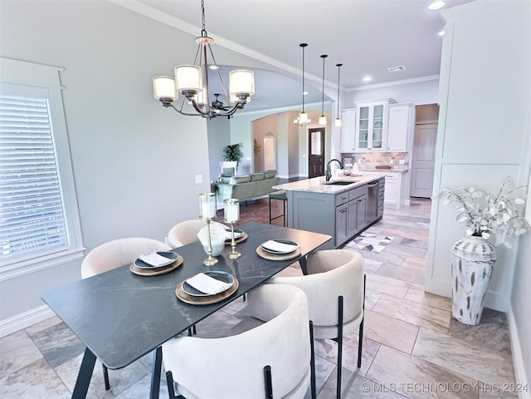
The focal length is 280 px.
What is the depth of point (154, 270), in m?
1.60
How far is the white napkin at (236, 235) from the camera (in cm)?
210.0
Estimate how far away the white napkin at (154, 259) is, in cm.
168.8
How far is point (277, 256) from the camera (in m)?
1.76
